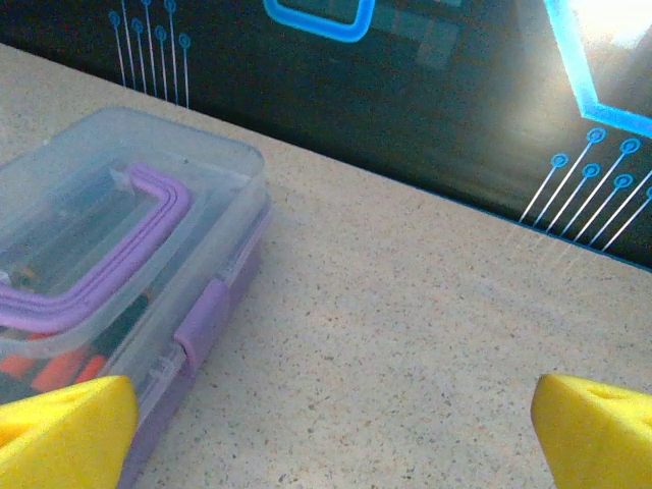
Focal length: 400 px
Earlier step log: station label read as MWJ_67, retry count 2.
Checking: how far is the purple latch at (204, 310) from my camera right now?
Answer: 255 mm
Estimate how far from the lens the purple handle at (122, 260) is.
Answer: 228 mm
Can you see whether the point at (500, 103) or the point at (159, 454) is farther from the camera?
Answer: The point at (500, 103)
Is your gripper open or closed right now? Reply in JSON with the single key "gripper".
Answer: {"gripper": "open"}
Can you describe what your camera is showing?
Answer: A clear plastic box with purple trim and a purple handle sits on a speckled pale surface between my yellow fingertips, with a dark panel bearing bright blue line graphics behind it.
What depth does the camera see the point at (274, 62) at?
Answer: 513 mm
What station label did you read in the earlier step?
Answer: MWJ_67
